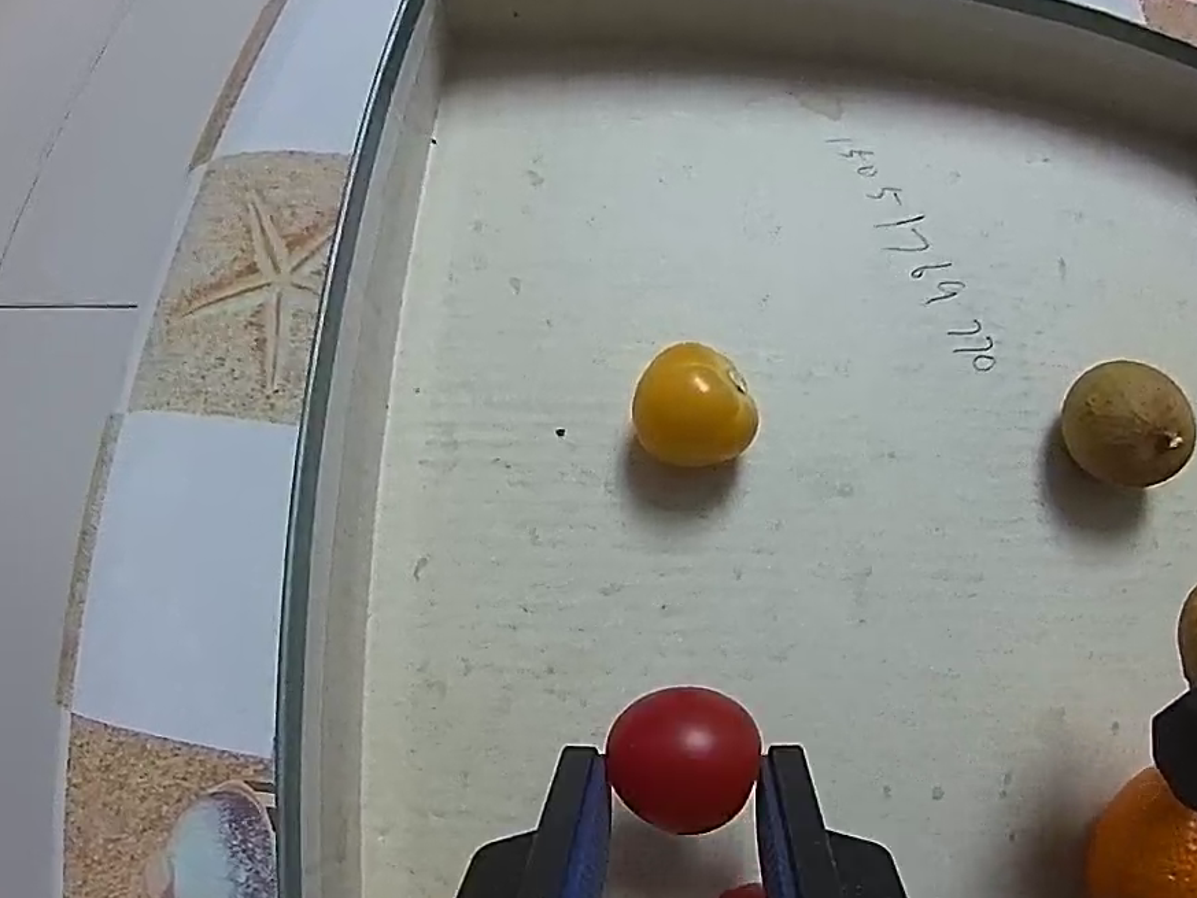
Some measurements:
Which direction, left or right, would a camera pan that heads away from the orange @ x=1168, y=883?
Left.
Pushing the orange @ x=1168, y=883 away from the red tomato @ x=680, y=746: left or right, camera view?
Right.
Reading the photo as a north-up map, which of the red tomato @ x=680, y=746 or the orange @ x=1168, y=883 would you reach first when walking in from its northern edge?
The red tomato.
